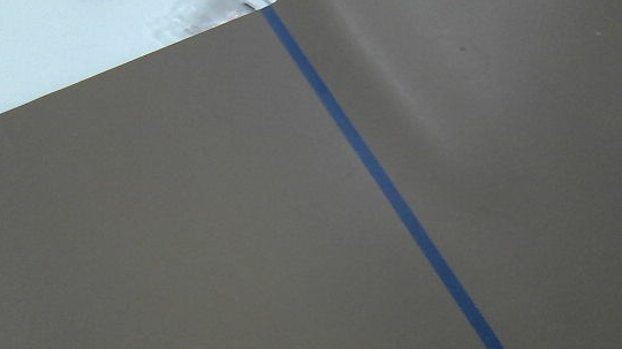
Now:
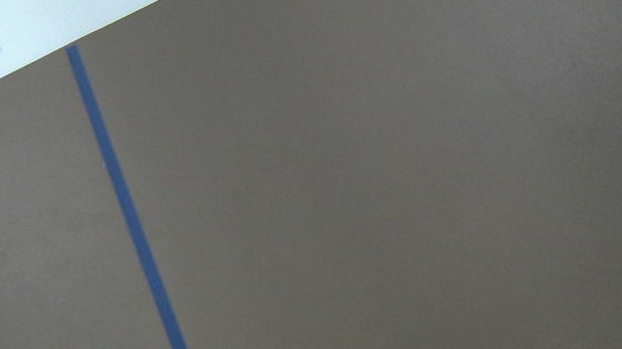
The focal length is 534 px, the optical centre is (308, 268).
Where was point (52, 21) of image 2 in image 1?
out of view
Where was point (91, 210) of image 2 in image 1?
out of view
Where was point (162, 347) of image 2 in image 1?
out of view
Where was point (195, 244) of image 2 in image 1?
out of view
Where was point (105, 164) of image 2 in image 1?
out of view
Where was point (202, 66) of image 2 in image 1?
out of view
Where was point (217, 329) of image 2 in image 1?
out of view
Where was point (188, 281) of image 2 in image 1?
out of view
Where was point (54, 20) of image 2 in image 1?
out of view
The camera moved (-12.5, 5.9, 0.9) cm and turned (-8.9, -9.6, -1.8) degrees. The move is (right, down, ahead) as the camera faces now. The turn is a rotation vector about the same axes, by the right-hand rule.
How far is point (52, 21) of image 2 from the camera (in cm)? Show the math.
Same point in image 1: out of view, so can't triangulate
Estimated depth ≈ 47.2 cm
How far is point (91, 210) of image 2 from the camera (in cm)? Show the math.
Same point in image 1: out of view, so can't triangulate
Estimated depth ≈ 39.4 cm
